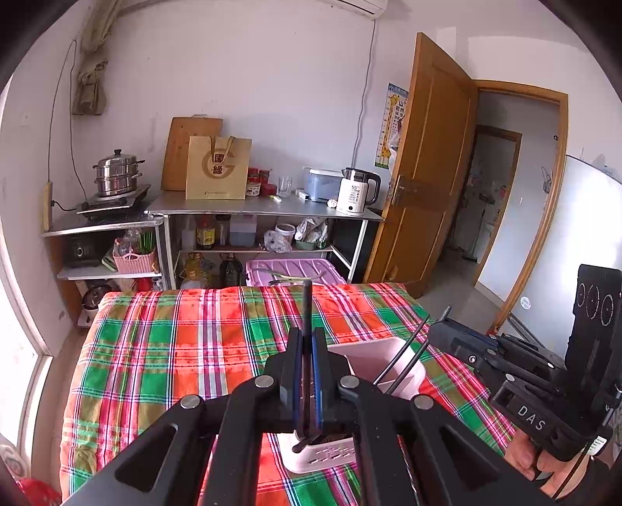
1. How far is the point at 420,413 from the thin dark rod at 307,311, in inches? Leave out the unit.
3
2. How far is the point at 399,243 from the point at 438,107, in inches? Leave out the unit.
38
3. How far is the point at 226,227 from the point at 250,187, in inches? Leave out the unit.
11
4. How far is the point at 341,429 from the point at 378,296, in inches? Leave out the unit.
22
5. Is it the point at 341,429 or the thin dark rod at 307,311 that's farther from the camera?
thin dark rod at 307,311
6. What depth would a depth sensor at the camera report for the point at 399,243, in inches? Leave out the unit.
58
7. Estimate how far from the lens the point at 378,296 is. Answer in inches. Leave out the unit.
24
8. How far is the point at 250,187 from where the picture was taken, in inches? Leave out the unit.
49
